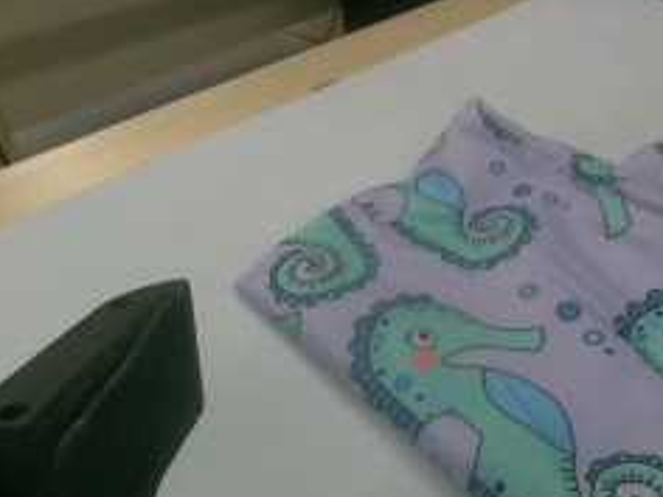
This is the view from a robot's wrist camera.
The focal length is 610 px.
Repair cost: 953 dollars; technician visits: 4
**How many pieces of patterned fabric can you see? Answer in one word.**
One

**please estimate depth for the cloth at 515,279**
214 mm

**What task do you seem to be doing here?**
I seem to be handling a piece of patterned fabric on a table, perhaps to fold it or pick it up.

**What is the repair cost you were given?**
The repair cost is 953 dollars.

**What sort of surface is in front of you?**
A white tabletop with a light wooden edge

